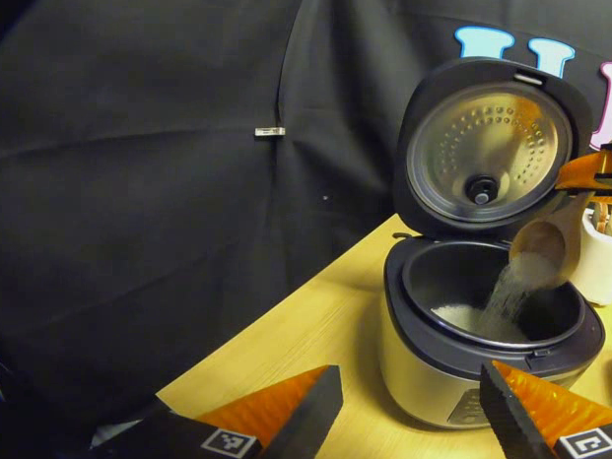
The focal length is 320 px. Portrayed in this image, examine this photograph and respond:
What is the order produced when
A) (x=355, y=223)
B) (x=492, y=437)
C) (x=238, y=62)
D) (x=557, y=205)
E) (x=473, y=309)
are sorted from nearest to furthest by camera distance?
1. (x=492, y=437)
2. (x=557, y=205)
3. (x=473, y=309)
4. (x=238, y=62)
5. (x=355, y=223)

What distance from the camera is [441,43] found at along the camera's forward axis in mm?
675

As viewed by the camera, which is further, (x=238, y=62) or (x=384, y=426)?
(x=238, y=62)

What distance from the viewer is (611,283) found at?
373 mm

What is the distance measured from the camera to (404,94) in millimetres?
776

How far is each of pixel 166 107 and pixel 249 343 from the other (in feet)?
1.958

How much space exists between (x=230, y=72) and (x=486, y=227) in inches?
29.46

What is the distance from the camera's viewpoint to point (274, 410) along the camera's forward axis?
0.107 m

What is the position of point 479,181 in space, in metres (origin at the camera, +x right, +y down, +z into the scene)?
(0.208, -0.068, 0.337)

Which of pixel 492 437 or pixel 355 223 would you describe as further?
pixel 355 223

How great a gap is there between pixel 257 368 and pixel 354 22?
99.2cm

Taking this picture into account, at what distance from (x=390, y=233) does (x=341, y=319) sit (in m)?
0.350

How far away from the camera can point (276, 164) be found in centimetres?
97.3

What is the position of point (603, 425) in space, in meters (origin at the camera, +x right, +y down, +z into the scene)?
(0.085, 0.076, 0.046)

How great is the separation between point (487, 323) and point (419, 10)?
931 mm

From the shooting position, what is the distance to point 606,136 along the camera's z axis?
49.8 cm

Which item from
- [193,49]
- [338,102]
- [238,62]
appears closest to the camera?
[193,49]

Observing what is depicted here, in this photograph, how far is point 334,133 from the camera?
910mm

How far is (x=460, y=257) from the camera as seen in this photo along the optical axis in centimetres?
37.0

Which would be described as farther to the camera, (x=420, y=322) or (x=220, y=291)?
(x=220, y=291)

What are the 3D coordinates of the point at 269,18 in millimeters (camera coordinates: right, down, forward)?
(-174, -673, 721)

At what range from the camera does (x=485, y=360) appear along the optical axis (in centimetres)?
20.4

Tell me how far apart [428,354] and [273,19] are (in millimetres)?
976
